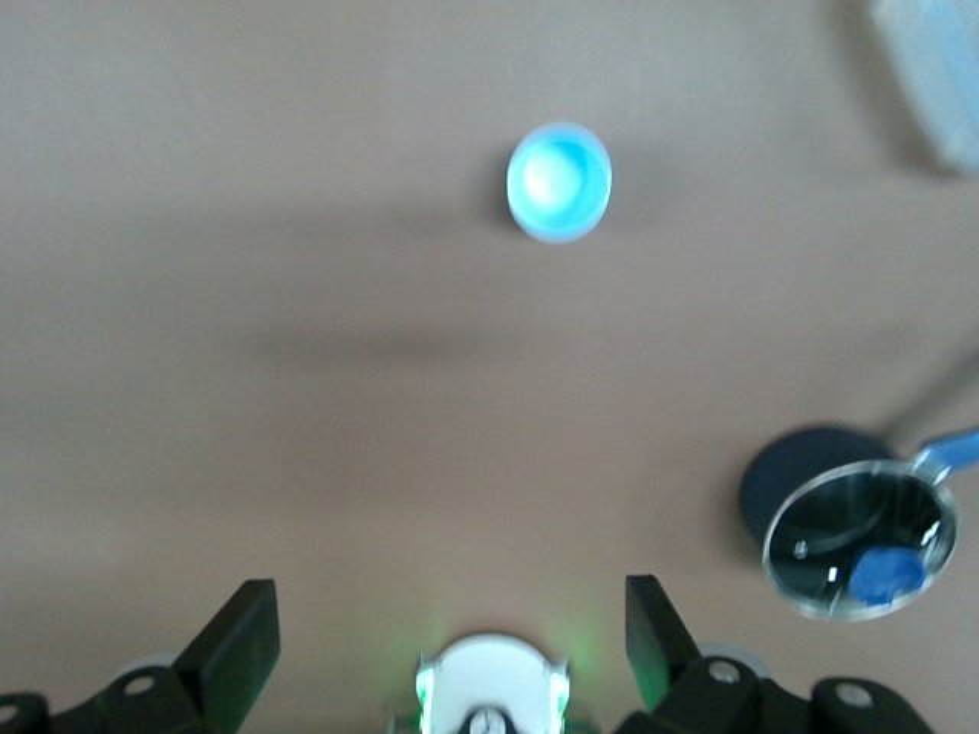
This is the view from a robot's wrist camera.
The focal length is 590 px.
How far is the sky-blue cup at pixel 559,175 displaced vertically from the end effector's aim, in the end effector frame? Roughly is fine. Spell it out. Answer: up seven inches
